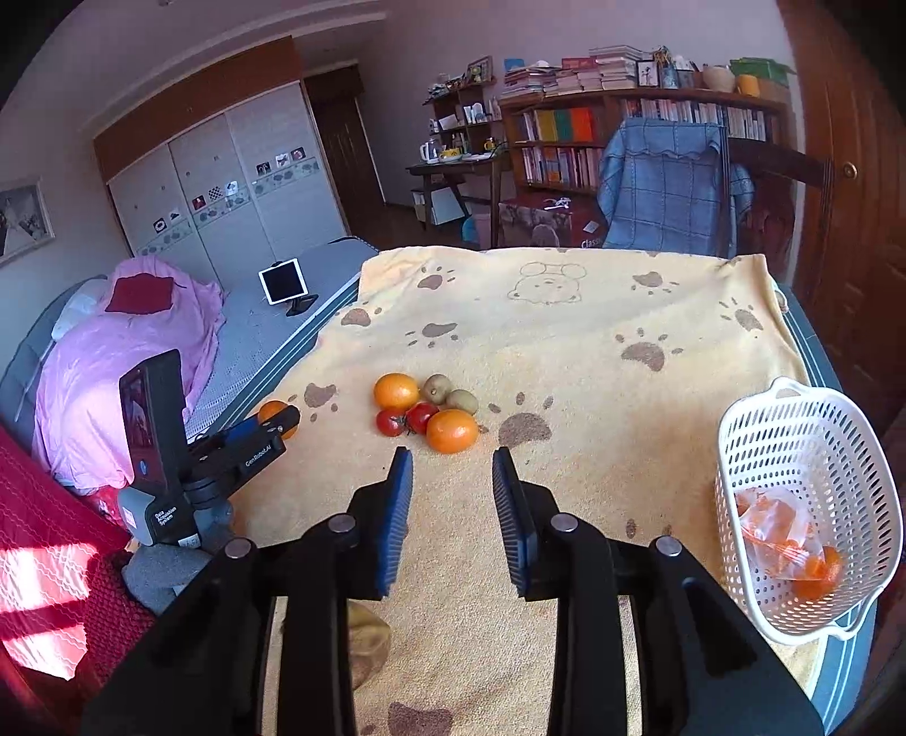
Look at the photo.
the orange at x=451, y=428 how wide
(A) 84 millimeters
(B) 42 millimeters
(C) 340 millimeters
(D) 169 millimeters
B

